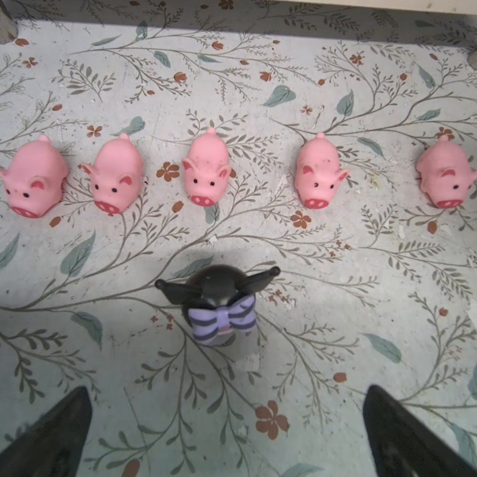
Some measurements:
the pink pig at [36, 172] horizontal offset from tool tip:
Left 11.8 cm
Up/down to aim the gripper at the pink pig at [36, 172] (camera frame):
Up
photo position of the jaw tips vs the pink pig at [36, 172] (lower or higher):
Lower
